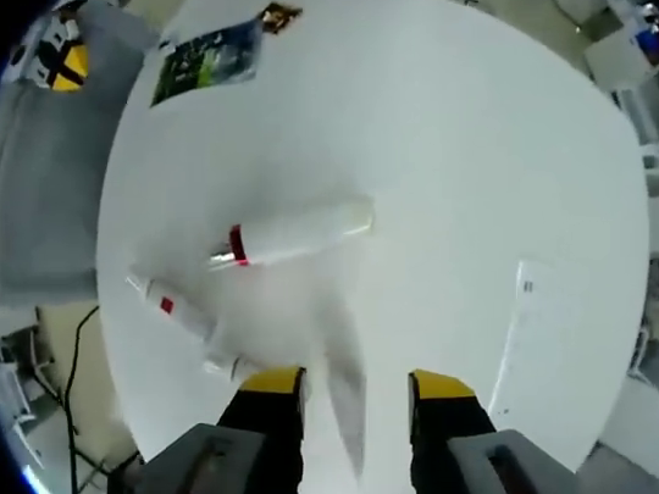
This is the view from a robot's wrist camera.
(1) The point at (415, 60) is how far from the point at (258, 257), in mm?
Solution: 305
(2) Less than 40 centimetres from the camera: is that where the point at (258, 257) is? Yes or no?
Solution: yes
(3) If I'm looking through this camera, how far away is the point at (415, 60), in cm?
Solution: 25.7
